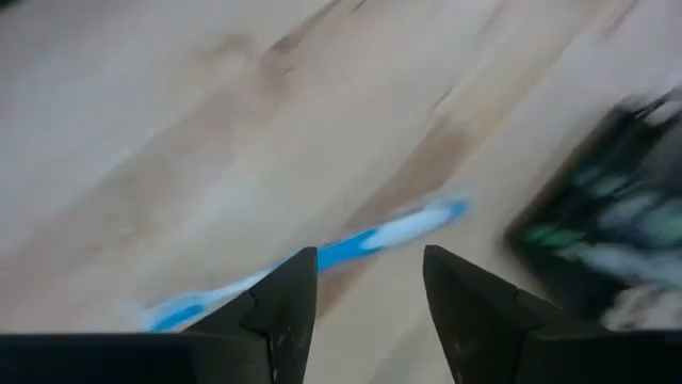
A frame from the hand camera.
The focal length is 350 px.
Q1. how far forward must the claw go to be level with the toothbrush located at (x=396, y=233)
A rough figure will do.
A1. Around 0.09 m.

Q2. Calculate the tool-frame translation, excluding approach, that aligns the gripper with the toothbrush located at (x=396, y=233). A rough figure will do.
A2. Right by 0.02 m, down by 0.04 m.

